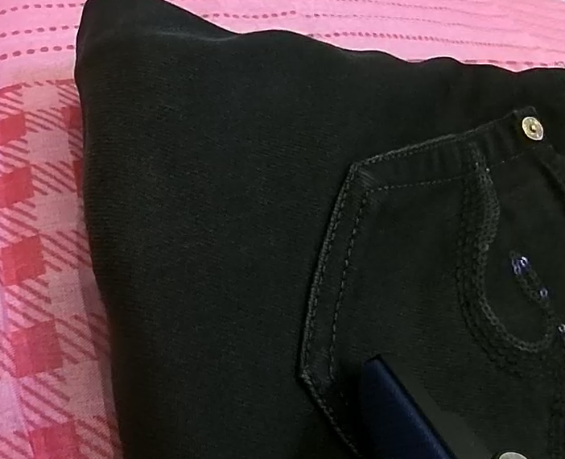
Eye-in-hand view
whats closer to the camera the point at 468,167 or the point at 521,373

The point at 521,373.

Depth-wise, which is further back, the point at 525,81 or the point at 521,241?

The point at 525,81.

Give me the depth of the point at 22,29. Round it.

About 18 centimetres.

